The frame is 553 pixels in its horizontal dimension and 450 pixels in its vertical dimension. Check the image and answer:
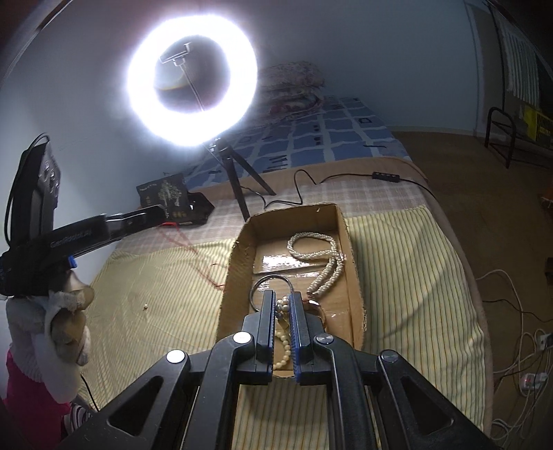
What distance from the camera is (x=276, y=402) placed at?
0.217 meters

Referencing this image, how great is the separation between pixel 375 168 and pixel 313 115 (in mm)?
713

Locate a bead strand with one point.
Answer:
(287, 352)

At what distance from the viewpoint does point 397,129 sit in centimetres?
135.8

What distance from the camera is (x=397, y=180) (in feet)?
1.426

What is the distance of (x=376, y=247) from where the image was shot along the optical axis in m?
0.333

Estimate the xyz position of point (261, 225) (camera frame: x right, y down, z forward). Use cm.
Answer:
(-3.1, -2.8, 39.3)

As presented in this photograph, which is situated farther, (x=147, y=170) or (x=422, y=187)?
(x=147, y=170)

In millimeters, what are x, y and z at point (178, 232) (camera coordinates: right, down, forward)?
(-276, -23, 544)

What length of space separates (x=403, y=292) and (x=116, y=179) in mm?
943

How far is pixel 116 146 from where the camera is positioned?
60.7cm

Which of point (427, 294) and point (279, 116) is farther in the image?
point (279, 116)

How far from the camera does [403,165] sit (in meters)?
0.482

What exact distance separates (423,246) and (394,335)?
16.2cm

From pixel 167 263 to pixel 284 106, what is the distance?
97.2cm

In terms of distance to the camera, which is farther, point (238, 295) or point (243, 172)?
point (243, 172)

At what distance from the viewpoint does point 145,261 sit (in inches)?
19.58

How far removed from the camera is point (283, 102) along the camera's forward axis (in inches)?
37.70
